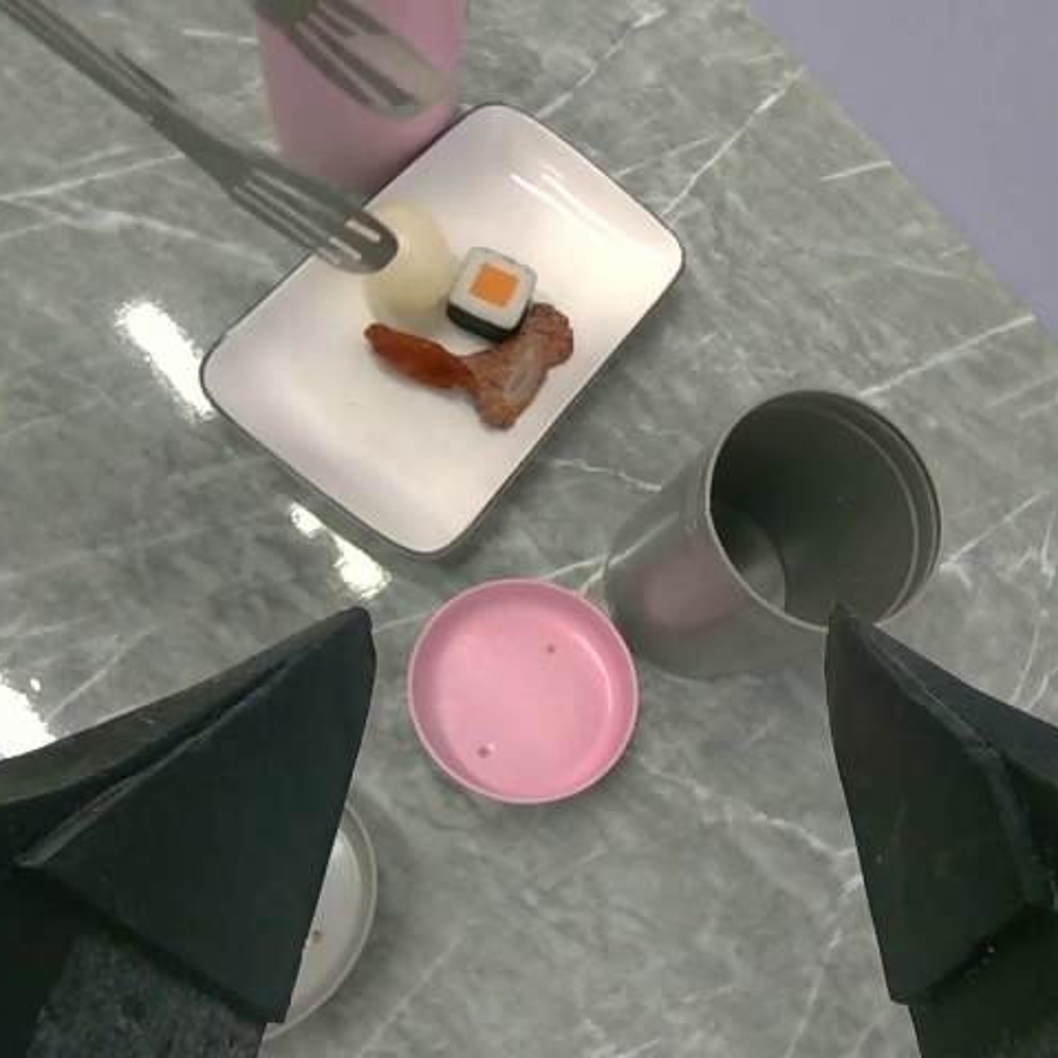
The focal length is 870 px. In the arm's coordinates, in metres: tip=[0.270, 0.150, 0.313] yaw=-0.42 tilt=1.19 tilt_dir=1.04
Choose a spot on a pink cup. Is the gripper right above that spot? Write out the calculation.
Pink cup: at (351, 144)
Going straight down, the gripper lands at: (466, 734)
Gap right in the image ≈ -0.081 m
Gap up in the image ≈ 0.307 m
Image right, in the arm's axes = (cos(yaw), sin(yaw)) = (cos(-0.42), sin(-0.42)) = (0.913, -0.408)
Image up, in the arm's axes = (-sin(yaw), cos(yaw)) = (0.408, 0.913)
Move = gap right × image right + gap up × image up = -0.081 × (0.913, -0.408) + 0.307 × (0.408, 0.913) = (0.051, 0.313) m
Target = tip + move = (0.270, 0.150) + (0.051, 0.313) = (0.321, 0.463) m
Distance to move = √(0.051² + 0.313²) = 0.317 m
Lined up (within 0.02 m)? 0.317 ≥ 0.02, so no
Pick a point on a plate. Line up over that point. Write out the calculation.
Plate: at (523, 682)
Going straight down, the gripper lands at: (466, 734)
Gap right in the image ≈ 0.028 m
Gap up in the image ≈ 0.027 m
Image right, in the arm's axes = (cos(yaw), sin(yaw)) = (cos(-0.42), sin(-0.42)) = (0.913, -0.408)
Image up, in the arm's axes = (-sin(yaw), cos(yaw)) = (0.408, 0.913)
Move = gap right × image right + gap up × image up = 0.028 × (0.913, -0.408) + 0.027 × (0.408, 0.913) = (0.037, 0.013) m
Target = tip + move = (0.270, 0.150) + (0.037, 0.013) = (0.307, 0.163) m
Distance to move = √(0.037² + 0.013²) = 0.039 m
Lined up before moving (within 0.02 m)? 0.039 ≥ 0.02, so no
